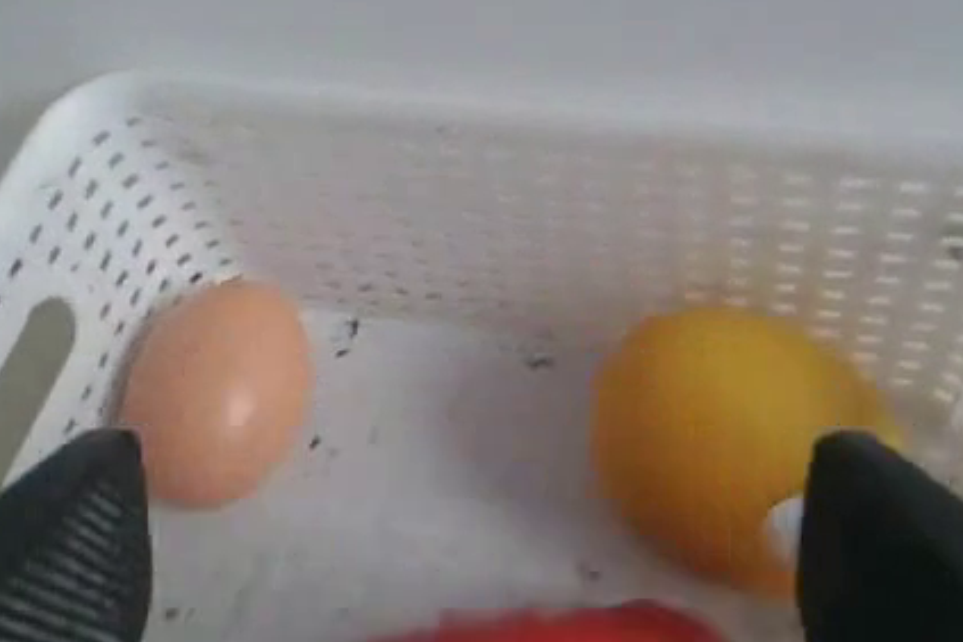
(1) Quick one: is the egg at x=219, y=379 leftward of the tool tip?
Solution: Yes
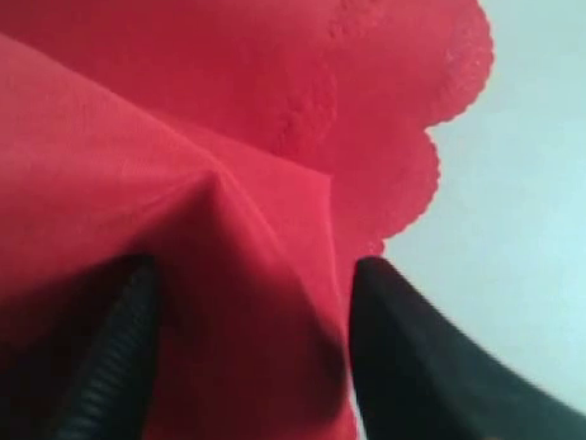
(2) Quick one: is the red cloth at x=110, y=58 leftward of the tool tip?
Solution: Yes
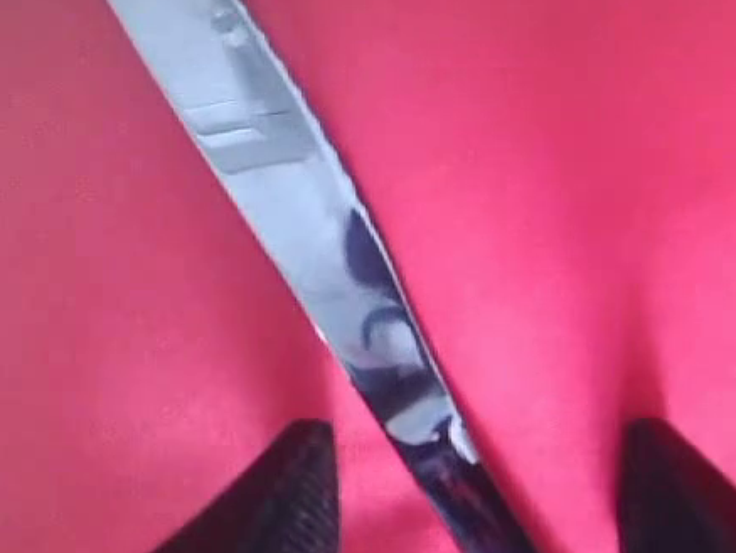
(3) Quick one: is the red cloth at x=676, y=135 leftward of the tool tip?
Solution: No
